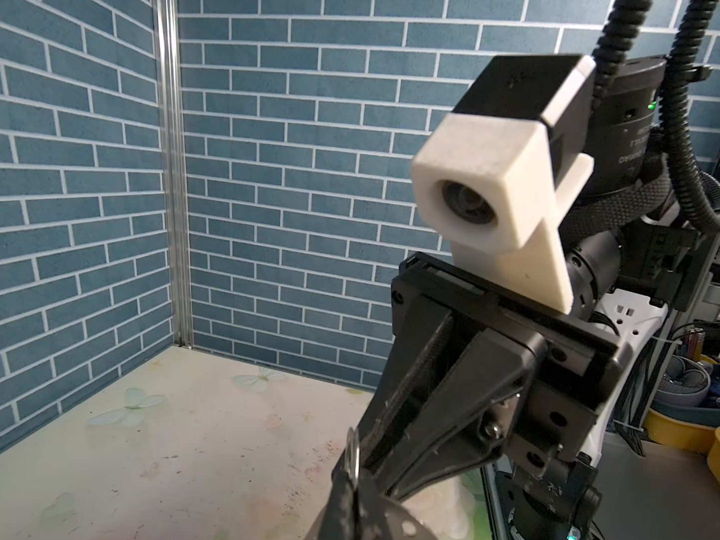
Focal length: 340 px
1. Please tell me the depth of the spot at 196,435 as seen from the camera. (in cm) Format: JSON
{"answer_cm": 54.7}
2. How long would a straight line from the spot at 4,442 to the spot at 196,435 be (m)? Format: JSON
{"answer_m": 0.283}
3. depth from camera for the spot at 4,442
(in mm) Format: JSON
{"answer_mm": 490}
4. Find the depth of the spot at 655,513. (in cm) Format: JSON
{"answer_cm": 51.6}
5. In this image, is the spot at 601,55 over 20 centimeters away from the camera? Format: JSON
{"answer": false}
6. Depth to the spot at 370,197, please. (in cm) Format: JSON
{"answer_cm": 69.6}
